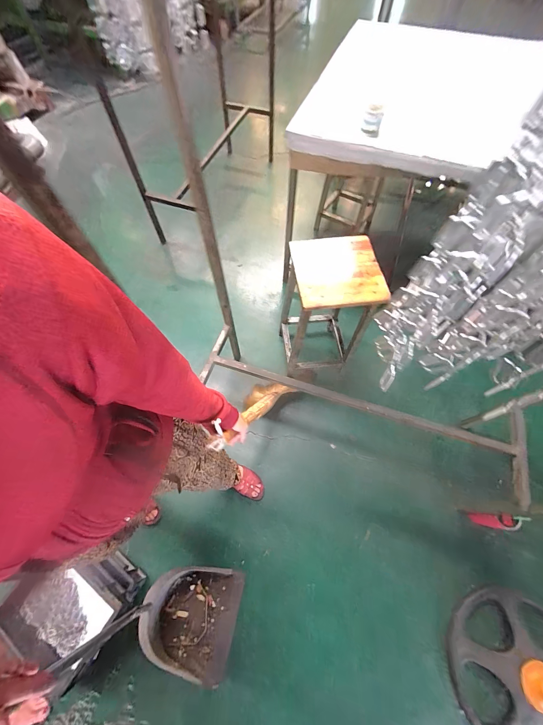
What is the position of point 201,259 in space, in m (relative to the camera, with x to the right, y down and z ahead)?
(-0.479, -0.687, 1.840)

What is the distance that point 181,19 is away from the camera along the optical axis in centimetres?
128.4

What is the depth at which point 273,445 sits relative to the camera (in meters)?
1.311

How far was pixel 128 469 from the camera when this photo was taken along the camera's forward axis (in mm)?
377

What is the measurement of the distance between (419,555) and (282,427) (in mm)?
778

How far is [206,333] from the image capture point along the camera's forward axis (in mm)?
1720

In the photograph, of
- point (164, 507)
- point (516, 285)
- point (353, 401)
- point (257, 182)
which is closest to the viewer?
point (516, 285)

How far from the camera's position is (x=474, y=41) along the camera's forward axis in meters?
1.487

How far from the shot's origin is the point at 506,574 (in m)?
1.055

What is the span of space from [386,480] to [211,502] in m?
0.794

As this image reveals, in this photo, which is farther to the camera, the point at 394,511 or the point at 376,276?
the point at 394,511

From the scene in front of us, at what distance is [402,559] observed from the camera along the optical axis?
1118 mm

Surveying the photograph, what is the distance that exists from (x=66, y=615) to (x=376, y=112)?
203.1 cm

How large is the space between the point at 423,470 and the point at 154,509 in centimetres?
120.6

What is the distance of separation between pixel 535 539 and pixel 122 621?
145.8 cm

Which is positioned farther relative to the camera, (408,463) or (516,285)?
(408,463)

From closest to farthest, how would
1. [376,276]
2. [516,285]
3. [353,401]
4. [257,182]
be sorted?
1. [516,285]
2. [376,276]
3. [353,401]
4. [257,182]

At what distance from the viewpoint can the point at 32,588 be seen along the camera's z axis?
90.4cm

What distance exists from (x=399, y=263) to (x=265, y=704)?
2042 mm

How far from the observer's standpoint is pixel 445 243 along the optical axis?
39.8 centimetres

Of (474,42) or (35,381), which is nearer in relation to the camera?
(35,381)

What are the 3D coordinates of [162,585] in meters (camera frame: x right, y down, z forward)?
(-0.358, 0.731, 0.861)

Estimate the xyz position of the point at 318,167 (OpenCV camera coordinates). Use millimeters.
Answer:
(192, -794, 1136)
